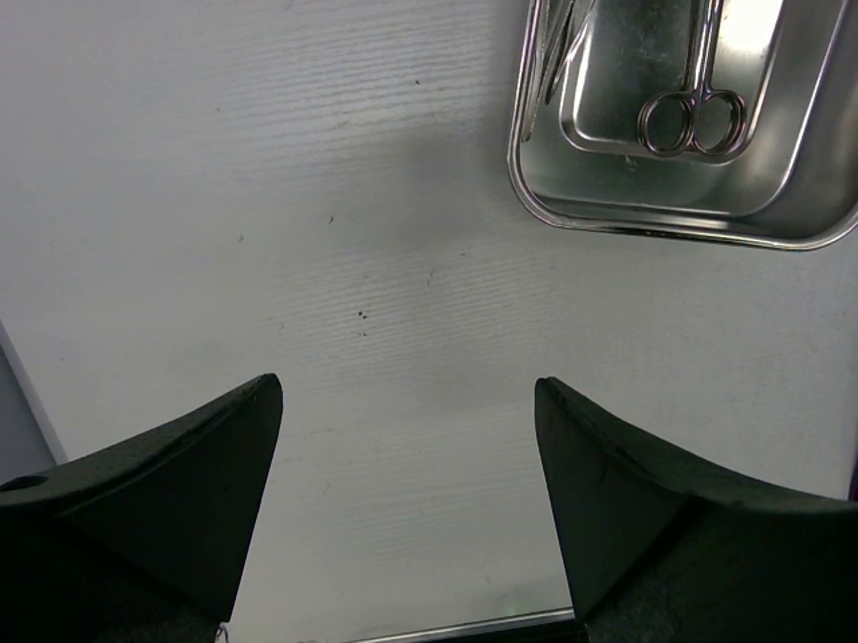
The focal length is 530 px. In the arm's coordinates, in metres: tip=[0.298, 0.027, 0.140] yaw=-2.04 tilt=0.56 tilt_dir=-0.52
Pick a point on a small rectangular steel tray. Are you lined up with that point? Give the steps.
Small rectangular steel tray: pixel (784, 193)
Spot straight below the gripper: (412, 280)
Offset right in the image ≈ 0.182 m
Offset up in the image ≈ 0.046 m
Image right, in the arm's axes = (cos(yaw), sin(yaw)) = (cos(-2.04), sin(-2.04)) = (-0.452, -0.892)
Image up, in the arm's axes = (-sin(yaw), cos(yaw)) = (0.892, -0.452)
Move = offset right × image right + offset up × image up = 0.182 × (-0.452, -0.892) + 0.046 × (0.892, -0.452) = (-0.041, -0.183) m
New position = tip + move = (0.298, 0.027) + (-0.041, -0.183) = (0.257, -0.156) m
Distance to move = √((-0.041)² + (-0.183)²) = 0.188 m
Lined up (within 0.02 m)? 0.188 ≥ 0.02, so no
